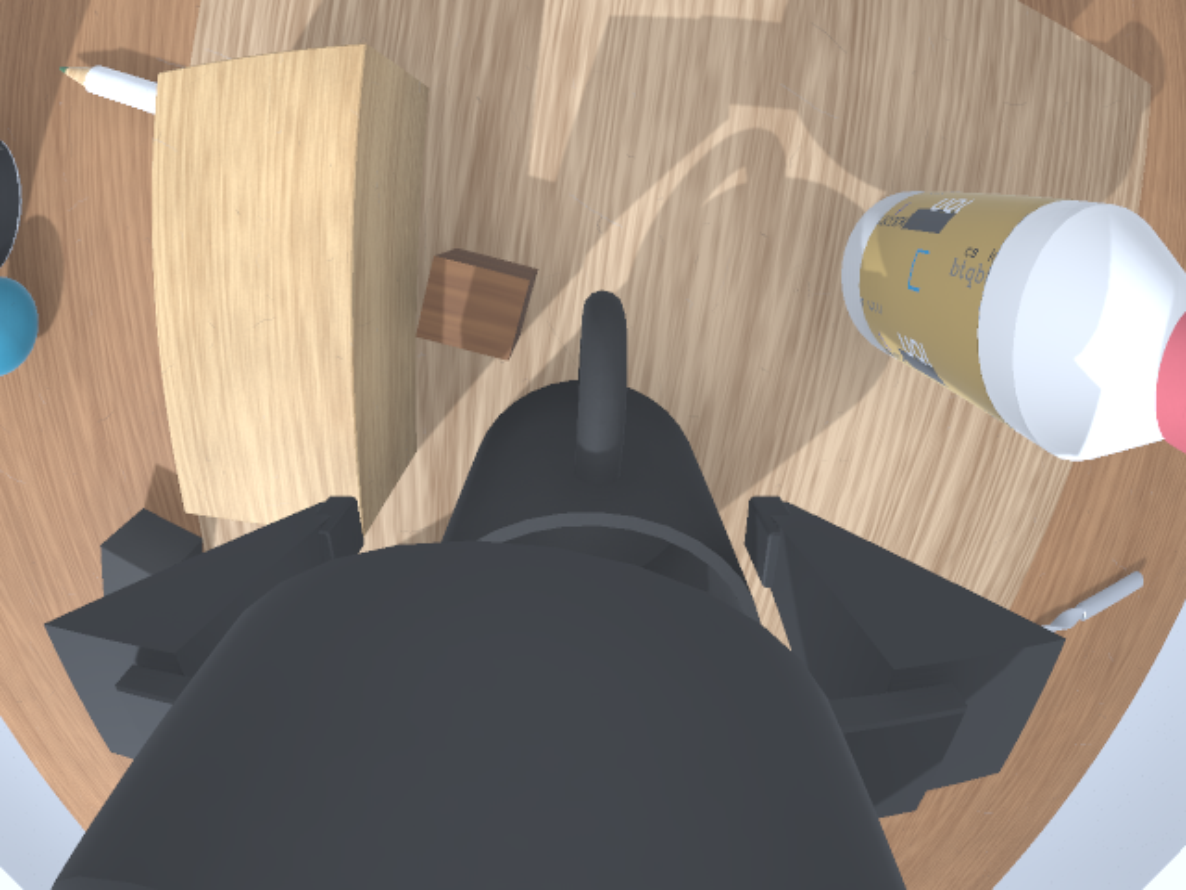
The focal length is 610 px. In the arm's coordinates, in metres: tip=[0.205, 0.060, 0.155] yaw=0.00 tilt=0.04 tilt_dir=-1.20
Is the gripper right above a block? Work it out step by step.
Block: pixel (475, 303)
Going straight down, the gripper lands at: (560, 418)
Offset right in the picture ≈ -0.022 m
Offset up in the picture ≈ 0.043 m
Picture right, in the arm's axes = (cos(yaw), sin(yaw)) = (cos(0.00), sin(0.00)) = (1.000, 0.000)
Picture up, in the arm's axes = (-sin(yaw), cos(yaw)) = (0.000, 1.000)
Move = offset right · picture right + offset up · picture up = -0.022 · (1.000, 0.000) + 0.043 · (0.000, 1.000) = (-0.022, 0.043) m
Target = tip + move = (0.205, 0.060) + (-0.022, 0.043) = (0.183, 0.103) m
Length of the move = √((-0.022)² + 0.043²) = 0.048 m
Lined up (within 0.02 m)? 0.048 ≥ 0.02, so no
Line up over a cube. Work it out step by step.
Cube: pixel (145, 549)
Going straight down, the gripper lands at: (560, 418)
Offset right in the picture ≈ -0.176 m
Offset up in the picture ≈ -0.049 m
Picture right, in the arm's axes = (cos(yaw), sin(yaw)) = (cos(0.00), sin(0.00)) = (1.000, 0.000)
Picture up, in the arm's axes = (-sin(yaw), cos(yaw)) = (0.000, 1.000)
Move = offset right · picture right + offset up · picture up = -0.176 · (1.000, 0.000) + (-0.049) · (0.000, 1.000) = (-0.176, -0.049) m
Target = tip + move = (0.205, 0.060) + (-0.176, -0.049) = (0.029, 0.011) m
Length of the move = √((-0.176)² + (-0.049)²) = 0.183 m
Lined up already (within 0.02 m)? 0.183 ≥ 0.02, so no
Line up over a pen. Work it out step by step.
Pen: pixel (115, 86)
Going straight down, the gripper lands at: (560, 418)
Offset right in the picture ≈ -0.162 m
Offset up in the picture ≈ 0.134 m
Picture right, in the arm's axes = (cos(yaw), sin(yaw)) = (cos(0.00), sin(0.00)) = (1.000, 0.000)
Picture up, in the arm's axes = (-sin(yaw), cos(yaw)) = (0.000, 1.000)
Move = offset right · picture right + offset up · picture up = -0.162 · (1.000, 0.000) + 0.134 · (0.000, 1.000) = (-0.162, 0.134) m
Target = tip + move = (0.205, 0.060) + (-0.162, 0.134) = (0.043, 0.194) m
Length of the move = √((-0.162)² + 0.134²) = 0.210 m
Lined up already (within 0.02 m)? 0.210 ≥ 0.02, so no
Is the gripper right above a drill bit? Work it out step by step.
Drill bit: pixel (1097, 601)
Going straight down, the gripper lands at: (560, 418)
Offset right in the picture ≈ 0.285 m
Offset up in the picture ≈ -0.102 m
Picture right, in the arm's axes = (cos(yaw), sin(yaw)) = (cos(0.00), sin(0.00)) = (1.000, 0.000)
Picture up, in the arm's axes = (-sin(yaw), cos(yaw)) = (0.000, 1.000)
Move = offset right · picture right + offset up · picture up = 0.285 · (1.000, 0.000) + (-0.102) · (0.000, 1.000) = (0.285, -0.102) m
Target = tip + move = (0.205, 0.060) + (0.285, -0.102) = (0.490, -0.042) m
Length of the move = √(0.285² + (-0.102)²) = 0.303 m
Lined up (within 0.02 m)? 0.303 ≥ 0.02, so no
